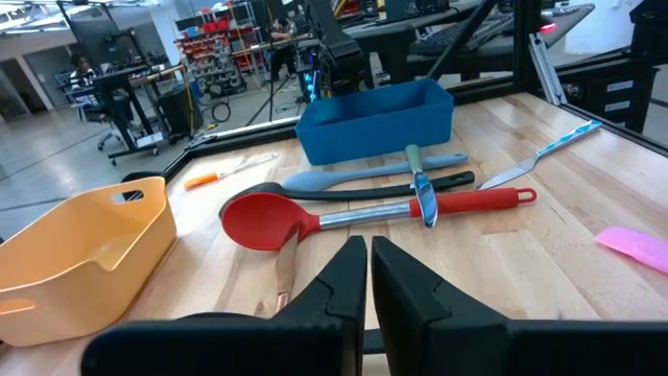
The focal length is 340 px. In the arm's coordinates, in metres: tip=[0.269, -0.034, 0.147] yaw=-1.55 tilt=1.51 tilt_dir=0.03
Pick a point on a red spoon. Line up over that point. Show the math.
Red spoon: at (261, 215)
Going straight down, the gripper lands: below the image
Offset right in the image ≈ -0.116 m
Offset up in the image ≈ 0.249 m
Image right, in the arm's axes = (cos(yaw), sin(yaw)) = (cos(-1.55), sin(-1.55)) = (0.021, -1.000)
Image up, in the arm's axes = (-sin(yaw), cos(yaw)) = (1.000, 0.021)
Move = offset right * image right + offset up * image up = -0.116 * (0.021, -1.000) + 0.249 * (1.000, 0.021) = (0.247, 0.121) m
Target = tip + move = (0.269, -0.034) + (0.247, 0.121) = (0.516, 0.087) m
Distance to move = sqrt(0.247^2 + 0.121^2) = 0.275 m
Lined up already (within 0.02 m)? 0.275 >= 0.02, so no
